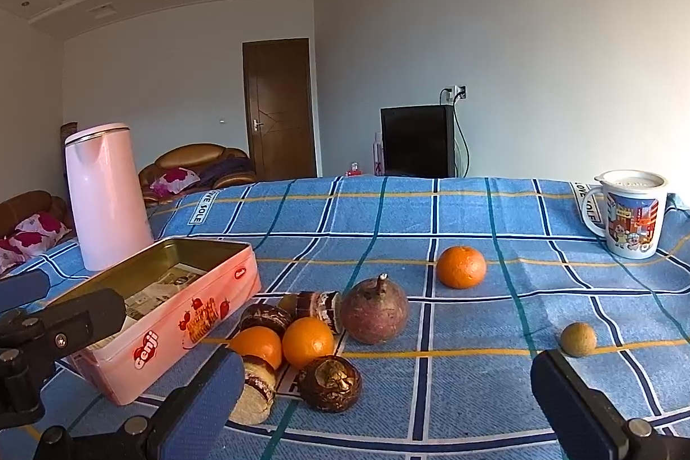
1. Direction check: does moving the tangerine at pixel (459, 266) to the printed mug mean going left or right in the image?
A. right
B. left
A.
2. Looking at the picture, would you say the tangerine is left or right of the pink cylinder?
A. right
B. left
A.
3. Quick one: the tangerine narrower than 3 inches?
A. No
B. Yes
B.
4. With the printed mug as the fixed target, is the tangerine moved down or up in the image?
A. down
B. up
B.
